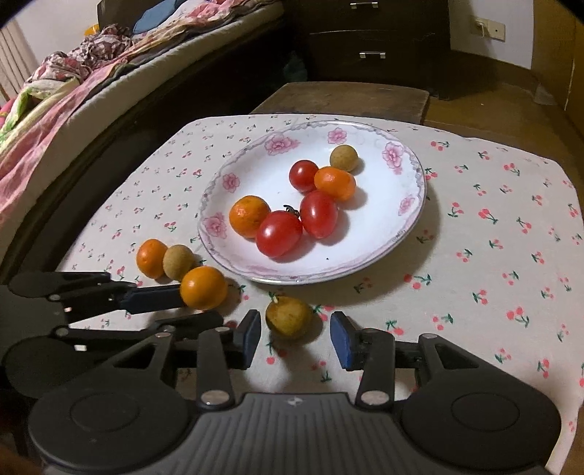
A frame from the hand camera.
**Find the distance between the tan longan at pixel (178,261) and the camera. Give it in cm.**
21.1cm

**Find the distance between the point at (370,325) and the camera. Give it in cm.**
16.5cm

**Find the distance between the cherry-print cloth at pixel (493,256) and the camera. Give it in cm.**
16.3cm

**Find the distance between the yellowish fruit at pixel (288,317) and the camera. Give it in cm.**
16.0cm

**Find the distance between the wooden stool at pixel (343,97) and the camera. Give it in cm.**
37.6cm

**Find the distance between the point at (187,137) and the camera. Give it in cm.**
39.5cm

